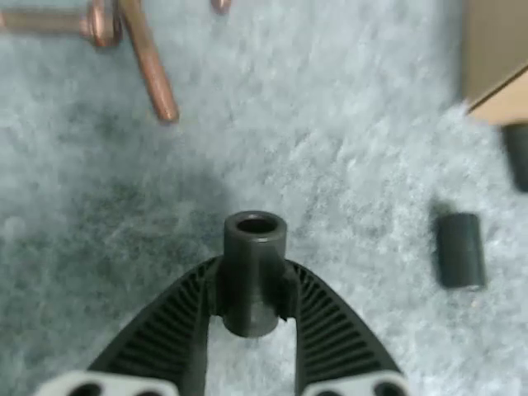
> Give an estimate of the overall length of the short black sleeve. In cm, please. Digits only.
3.8
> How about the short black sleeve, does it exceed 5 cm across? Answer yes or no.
no
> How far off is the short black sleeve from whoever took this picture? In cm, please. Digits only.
10.0
